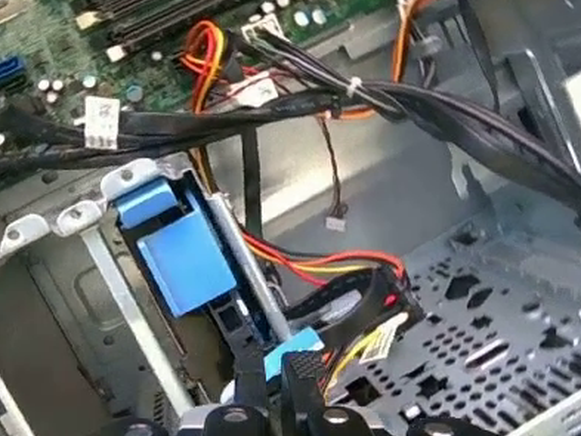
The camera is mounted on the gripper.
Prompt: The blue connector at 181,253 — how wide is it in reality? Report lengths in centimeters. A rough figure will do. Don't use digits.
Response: two centimetres

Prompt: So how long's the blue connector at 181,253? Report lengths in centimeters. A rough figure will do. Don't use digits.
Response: four centimetres

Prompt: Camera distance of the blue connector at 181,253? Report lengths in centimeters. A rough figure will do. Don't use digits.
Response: seventeen centimetres

